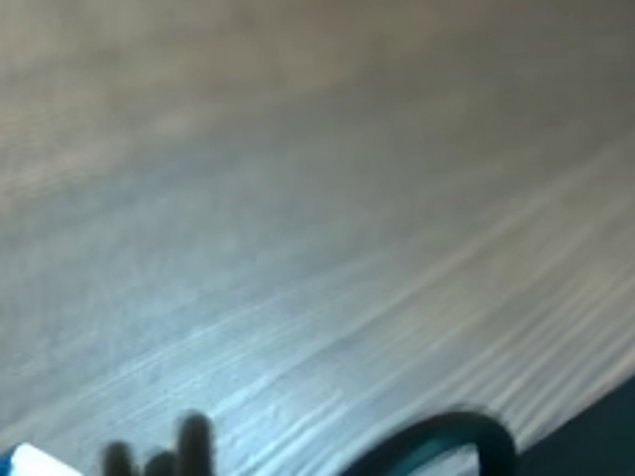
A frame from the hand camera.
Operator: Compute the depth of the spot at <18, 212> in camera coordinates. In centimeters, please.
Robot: The camera is 37 cm from the spot at <18, 212>.
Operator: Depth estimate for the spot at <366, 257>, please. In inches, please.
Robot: I'd say 19 in.
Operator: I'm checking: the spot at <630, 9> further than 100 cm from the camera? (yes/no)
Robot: No.
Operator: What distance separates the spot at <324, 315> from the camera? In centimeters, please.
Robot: 44 cm from the camera.
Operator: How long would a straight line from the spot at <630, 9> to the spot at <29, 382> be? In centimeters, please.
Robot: roughly 62 cm
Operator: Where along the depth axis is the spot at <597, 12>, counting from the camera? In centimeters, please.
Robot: The depth is 75 cm.
